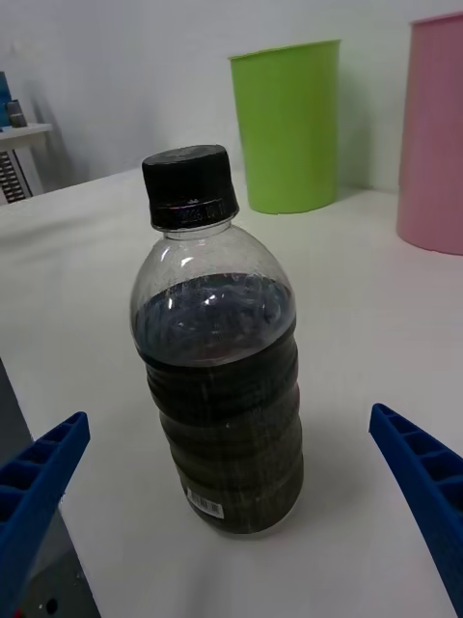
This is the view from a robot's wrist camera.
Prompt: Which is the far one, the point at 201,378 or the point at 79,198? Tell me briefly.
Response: The point at 79,198 is deeper.

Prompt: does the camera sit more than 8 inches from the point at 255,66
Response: Yes

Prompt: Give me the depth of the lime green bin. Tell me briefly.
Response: Estimated at 20.8 inches.

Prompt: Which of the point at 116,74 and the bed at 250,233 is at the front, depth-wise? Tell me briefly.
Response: There isn't a bed in this view.

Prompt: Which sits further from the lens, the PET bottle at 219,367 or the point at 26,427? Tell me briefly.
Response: It would be the point at 26,427.

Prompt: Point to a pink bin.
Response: 435,134

